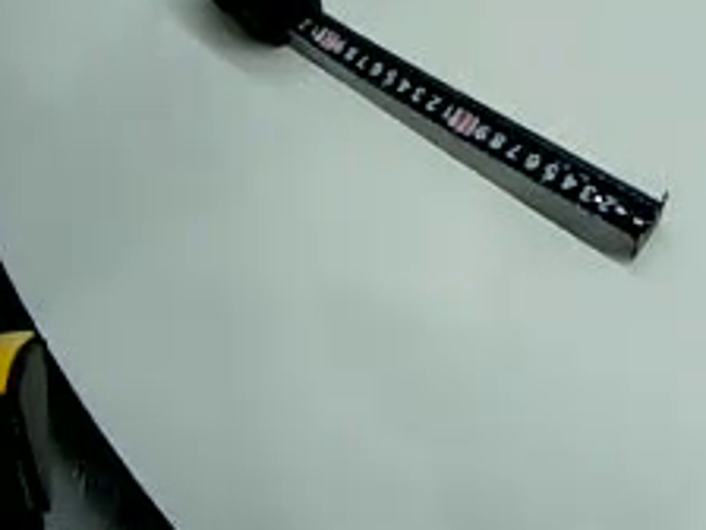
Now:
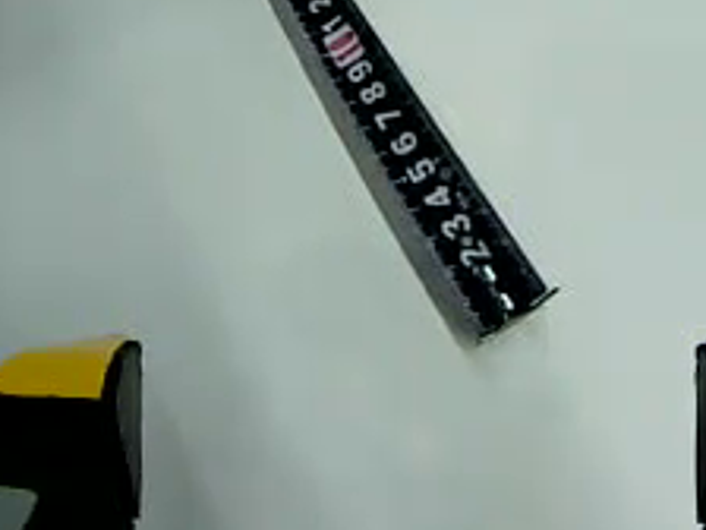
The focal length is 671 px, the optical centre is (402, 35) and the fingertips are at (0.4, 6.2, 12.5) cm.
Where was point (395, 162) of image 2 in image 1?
[534, 173]
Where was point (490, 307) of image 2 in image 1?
[632, 228]
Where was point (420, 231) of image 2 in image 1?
[571, 204]
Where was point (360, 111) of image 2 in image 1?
[497, 154]
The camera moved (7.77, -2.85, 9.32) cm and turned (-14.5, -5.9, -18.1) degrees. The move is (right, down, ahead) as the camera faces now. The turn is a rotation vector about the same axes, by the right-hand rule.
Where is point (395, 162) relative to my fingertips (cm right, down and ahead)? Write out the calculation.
Same point in image 1: (534, 173)
Lens distortion: small
Without the rotation = (534, 173) rotated by (14.5, 5.9, 18.1) degrees = (579, 50)
Parallax in x = 579 - 395 = 184 px
Pixels from centre = 579 - 402 = 177 px
Depth = (focal length × move right - pixels from centre × move ahead) / parallax = (671 × 7.77 - 177 × 9.32) / 184 = (5213.67 - 1649.64) / 184 = 3564.03 / 184 = 19.4 cm
Right of the camera = (x - centre x) × depth / focal length = (395 - 402) × 19.4 / 671 = -0.2 cm
Down from the camera = (y - centre y) × depth / focal length = (162 - 35) × 19.4 / 671 = 3.7 cm
Offset = (right, down, depth) - fingertips = (-0.2, 3.7, 19.4) - (0.4, 6.2, 12.5) = (-0.6, -2.5, 6.9) cm
Between the fingers? no
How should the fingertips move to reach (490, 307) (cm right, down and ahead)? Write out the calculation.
Same point in image 1: (632, 228)
Lens distortion: noticeable, but triangulation still works here
Without the rotation = (632, 228) rotated by (14.5, 5.9, 18.1) degrees = (652, 130)
Parallax in y = 130 - 307 = -177 px
Pixels from centre = 130 - 35 = 95 px
Depth = (focal length × move down - pixels from centre × move ahead) / parallax = (671 × (-2.85) - 95 × 9.32) / (-177) = (-1912.35 - 885.4) / (-177) = -2797.75 / (-177) = 15.8 cm
Right of the camera ≈ 2.2 cm
Down from the camera ≈ 6.8 cm
Offset = (right, down, depth) - fingertips = (2.2, 6.8, 15.8) - (0.4, 6.2, 12.5) = (1.8, 0.6, 3.3) cm
Between the fingers? no
